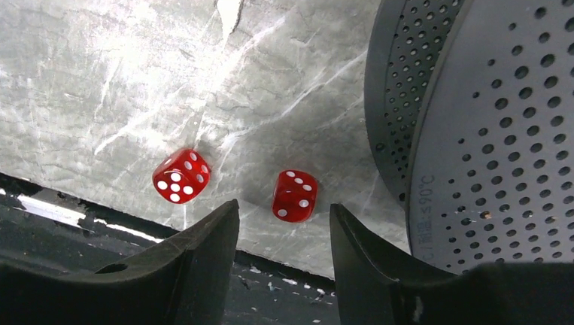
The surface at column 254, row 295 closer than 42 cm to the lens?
Yes
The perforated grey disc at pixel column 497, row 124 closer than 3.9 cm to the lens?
No
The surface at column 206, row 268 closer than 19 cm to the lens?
Yes
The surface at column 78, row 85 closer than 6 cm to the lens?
No
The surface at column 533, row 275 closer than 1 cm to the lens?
No
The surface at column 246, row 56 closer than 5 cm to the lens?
No
